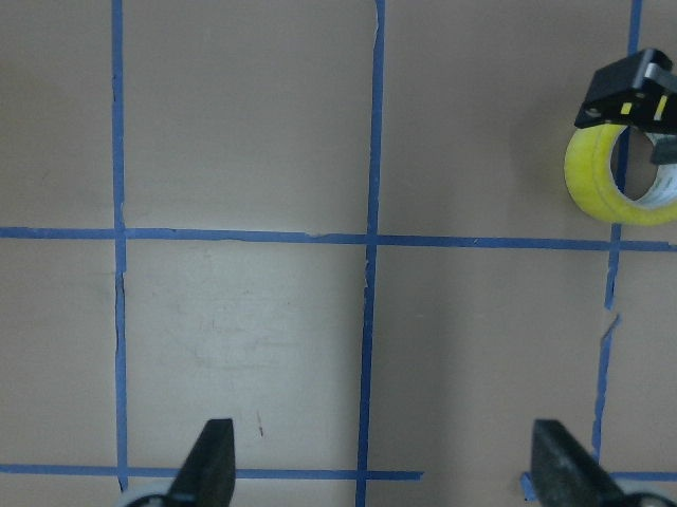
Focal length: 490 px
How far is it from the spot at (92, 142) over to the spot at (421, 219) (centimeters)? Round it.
32

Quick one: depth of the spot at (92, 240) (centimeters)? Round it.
47

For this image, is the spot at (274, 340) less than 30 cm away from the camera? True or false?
False

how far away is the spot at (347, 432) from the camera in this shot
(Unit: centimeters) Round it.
49

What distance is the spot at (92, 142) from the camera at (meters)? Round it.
0.46

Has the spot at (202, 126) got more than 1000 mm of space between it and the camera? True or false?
False

